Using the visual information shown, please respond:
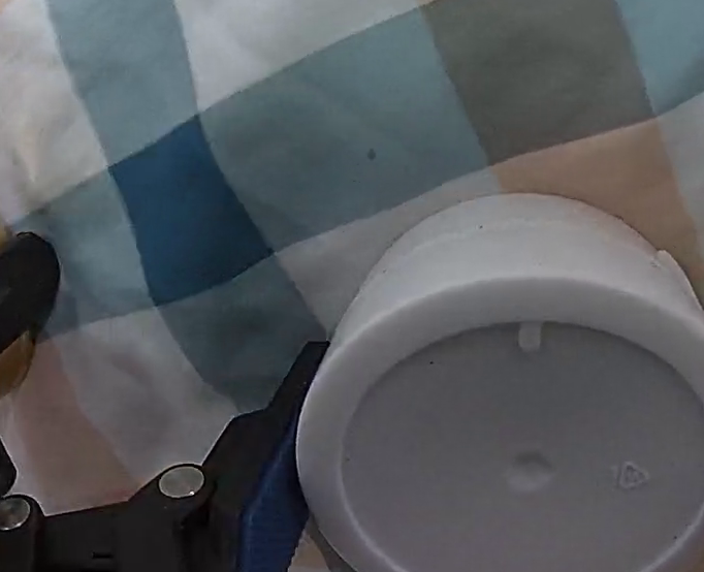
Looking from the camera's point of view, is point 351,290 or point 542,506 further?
point 351,290

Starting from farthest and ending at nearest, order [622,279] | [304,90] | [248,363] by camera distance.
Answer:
[248,363] > [304,90] > [622,279]

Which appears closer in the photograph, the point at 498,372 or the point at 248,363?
the point at 498,372

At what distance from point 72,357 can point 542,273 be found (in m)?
0.122

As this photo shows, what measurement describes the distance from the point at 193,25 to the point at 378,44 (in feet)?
0.120

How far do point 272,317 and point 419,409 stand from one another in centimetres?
4.7

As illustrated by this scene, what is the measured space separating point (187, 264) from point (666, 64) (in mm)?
97

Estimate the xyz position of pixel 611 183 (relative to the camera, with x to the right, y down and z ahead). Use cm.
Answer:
(4.1, -1.6, 9.5)

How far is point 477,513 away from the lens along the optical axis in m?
0.090

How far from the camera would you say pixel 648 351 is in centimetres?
7.6

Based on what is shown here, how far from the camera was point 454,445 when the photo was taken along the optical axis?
8.7 cm

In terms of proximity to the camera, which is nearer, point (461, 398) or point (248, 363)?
point (461, 398)

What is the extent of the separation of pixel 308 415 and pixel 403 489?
0.018 meters

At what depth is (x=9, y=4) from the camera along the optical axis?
4.75 inches

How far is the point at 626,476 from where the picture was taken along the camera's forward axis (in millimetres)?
83

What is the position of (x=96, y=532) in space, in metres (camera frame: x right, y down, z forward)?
(-0.039, 0.036, 0.084)

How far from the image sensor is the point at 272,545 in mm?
86

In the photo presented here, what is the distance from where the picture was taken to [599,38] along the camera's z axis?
8.6cm

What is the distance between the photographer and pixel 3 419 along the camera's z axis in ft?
0.566

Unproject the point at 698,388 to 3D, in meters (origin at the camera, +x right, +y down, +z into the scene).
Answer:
(0.045, 0.015, 0.075)

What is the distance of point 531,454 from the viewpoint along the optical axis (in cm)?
8.5

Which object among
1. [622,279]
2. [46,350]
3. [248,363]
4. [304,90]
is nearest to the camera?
[622,279]

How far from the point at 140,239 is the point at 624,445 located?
99 mm
